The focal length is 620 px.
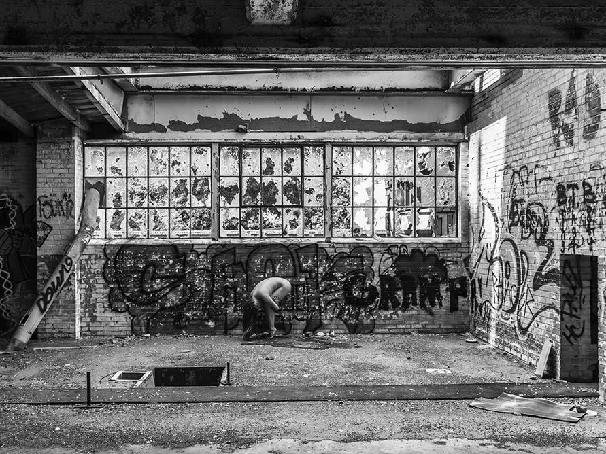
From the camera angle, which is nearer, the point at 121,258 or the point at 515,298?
the point at 515,298

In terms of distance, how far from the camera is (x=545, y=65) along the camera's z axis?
573 cm

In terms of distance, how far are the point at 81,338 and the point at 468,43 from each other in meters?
8.19

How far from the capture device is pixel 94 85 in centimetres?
870

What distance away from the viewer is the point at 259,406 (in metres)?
6.36

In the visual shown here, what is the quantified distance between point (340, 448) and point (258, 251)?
19.9 ft

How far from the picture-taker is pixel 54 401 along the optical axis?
6498 millimetres

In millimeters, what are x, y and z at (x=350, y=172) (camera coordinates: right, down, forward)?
(846, -971, 11182)

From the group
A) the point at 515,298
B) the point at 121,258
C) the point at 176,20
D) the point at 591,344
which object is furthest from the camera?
the point at 121,258

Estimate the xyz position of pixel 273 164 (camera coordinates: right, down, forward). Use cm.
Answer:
(-54, -112, 1114)

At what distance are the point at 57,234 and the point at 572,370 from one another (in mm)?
8102

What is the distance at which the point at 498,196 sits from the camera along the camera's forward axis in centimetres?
968

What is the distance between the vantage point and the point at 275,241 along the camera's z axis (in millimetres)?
10984

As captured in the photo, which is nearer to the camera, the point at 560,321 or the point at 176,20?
the point at 176,20

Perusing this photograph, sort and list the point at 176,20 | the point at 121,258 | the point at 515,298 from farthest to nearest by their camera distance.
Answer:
the point at 121,258, the point at 515,298, the point at 176,20

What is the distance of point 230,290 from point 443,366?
162 inches

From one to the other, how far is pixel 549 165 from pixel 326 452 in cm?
495

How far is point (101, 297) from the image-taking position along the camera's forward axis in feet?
35.4

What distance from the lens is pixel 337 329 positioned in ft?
36.3

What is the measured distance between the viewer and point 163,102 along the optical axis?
11.0 metres

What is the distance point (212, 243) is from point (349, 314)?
107 inches

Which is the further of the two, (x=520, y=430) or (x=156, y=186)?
(x=156, y=186)

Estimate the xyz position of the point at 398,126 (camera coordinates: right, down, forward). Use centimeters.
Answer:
(170, -181, 1119)
